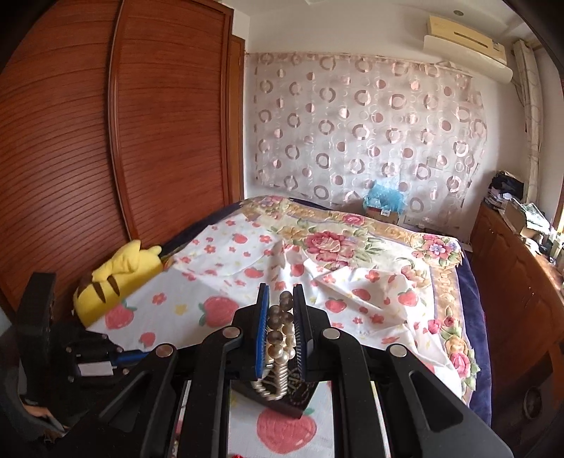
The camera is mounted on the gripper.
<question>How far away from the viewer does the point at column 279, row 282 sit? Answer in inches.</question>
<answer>31.6 in.</answer>
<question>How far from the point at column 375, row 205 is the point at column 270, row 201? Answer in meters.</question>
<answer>0.976 m.</answer>
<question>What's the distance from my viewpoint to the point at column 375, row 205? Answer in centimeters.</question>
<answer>180.3 cm.</answer>
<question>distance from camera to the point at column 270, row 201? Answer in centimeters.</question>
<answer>145.7 cm.</answer>
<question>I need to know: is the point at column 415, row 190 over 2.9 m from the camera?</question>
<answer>No.</answer>
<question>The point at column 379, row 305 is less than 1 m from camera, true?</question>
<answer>Yes.</answer>
